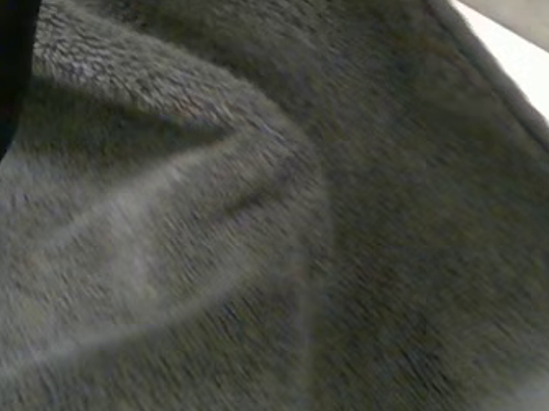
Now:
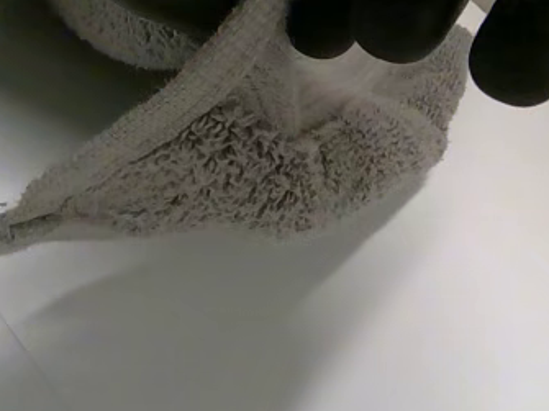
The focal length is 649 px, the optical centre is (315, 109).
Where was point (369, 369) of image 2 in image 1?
out of view
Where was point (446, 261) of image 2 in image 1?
out of view
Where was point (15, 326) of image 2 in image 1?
out of view
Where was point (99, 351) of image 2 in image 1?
out of view
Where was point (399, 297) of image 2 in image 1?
out of view
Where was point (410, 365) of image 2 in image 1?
out of view
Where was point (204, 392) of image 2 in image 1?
out of view
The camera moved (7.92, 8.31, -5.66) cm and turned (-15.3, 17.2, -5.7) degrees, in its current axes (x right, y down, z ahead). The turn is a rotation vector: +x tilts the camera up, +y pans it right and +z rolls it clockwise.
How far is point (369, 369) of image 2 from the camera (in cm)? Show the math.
Match in image 1: out of view, so can't triangulate
Depth by eye: about 21.9 cm
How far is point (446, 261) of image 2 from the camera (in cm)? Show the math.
Match in image 1: out of view, so can't triangulate
Depth by eye: about 28.8 cm
